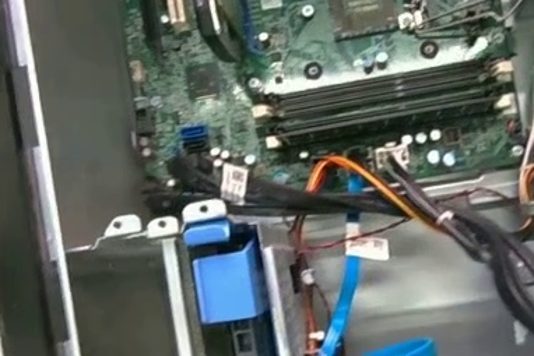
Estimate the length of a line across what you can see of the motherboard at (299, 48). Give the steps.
True size ≈ 25.0 cm
Edges: (129, 48), (512, 48)
Apparent size = 512 - 129 = 383 px
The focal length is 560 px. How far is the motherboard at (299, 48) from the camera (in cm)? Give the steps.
Distance from the camera = focal length · true size / apparent size = 560 · 25.0 / 383 = 36.6 cm
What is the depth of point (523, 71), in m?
0.357
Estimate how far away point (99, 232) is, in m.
0.266
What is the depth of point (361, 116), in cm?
34.7
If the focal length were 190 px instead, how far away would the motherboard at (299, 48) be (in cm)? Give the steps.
Distance from the camera = focal length · true size / apparent size = 190 · 25.0 / 383 = 12.4 cm
